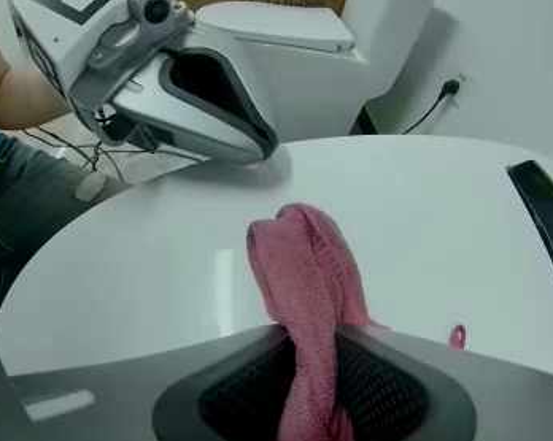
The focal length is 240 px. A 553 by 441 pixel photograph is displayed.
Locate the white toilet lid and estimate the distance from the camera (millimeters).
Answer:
[447, 219], 155 millimeters

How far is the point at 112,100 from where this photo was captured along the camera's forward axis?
0.13m

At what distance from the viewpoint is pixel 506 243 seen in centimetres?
14.0

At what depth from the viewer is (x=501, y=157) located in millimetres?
186

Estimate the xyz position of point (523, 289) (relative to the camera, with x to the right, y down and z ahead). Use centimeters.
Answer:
(17.9, 5.7, 12.0)

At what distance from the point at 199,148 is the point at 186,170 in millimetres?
41

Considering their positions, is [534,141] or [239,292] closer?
[239,292]

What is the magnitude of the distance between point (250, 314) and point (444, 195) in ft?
0.56

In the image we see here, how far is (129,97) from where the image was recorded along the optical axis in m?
0.13

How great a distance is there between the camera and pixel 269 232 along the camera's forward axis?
0.13 meters

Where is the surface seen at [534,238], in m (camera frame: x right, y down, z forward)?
(0.222, 0.022, 0.138)

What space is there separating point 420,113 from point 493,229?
0.63 meters

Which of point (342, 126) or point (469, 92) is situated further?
point (342, 126)

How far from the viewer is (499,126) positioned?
1.161 ft

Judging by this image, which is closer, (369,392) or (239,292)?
(369,392)

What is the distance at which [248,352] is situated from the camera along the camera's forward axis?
7.6 centimetres

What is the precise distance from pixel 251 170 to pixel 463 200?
0.581ft

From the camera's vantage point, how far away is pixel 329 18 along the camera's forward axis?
0.58 metres
